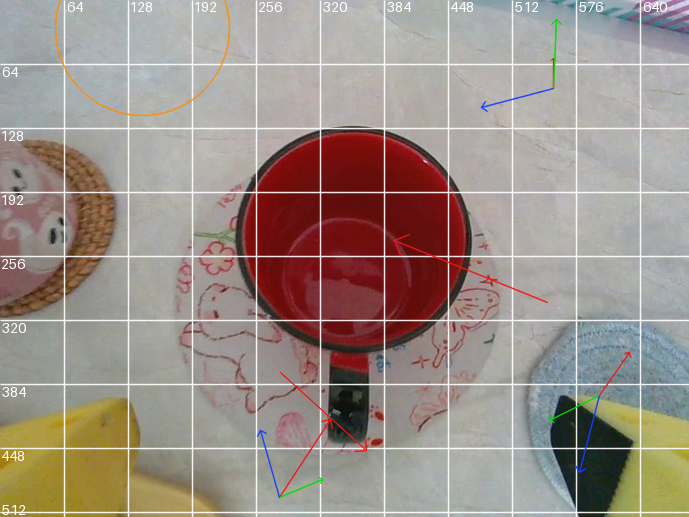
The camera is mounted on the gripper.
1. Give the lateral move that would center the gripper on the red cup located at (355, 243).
right: 7mm
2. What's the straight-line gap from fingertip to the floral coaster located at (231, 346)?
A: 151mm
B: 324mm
A
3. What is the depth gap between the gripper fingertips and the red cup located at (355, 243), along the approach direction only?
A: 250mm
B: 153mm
B
